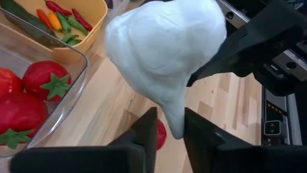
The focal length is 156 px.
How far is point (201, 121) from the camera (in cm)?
8.1
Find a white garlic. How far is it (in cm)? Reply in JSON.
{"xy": [163, 53], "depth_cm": 7.3}
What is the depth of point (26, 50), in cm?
29.4
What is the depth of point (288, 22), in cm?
9.4
